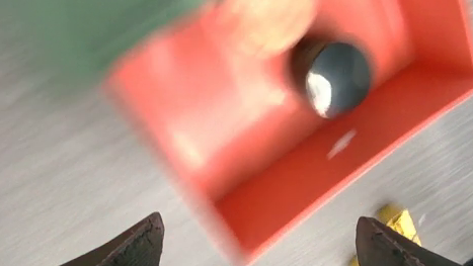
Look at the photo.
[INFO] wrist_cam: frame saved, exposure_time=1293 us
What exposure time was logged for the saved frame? 1293 us
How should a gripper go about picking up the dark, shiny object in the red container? Reach in from above and grip it gently by its sides, keeping clear of the container's walls.
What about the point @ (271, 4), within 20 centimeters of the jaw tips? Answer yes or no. Yes
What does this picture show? A blurry close-up from a gripper's camera shows an open red container with a dark shiny object and a pale orange item inside, a green object beside it and a small yellow item on a grey surface.
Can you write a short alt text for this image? Blurry view of an open red container holding a dark shiny object, with dark gripper tips at the bottom edge.
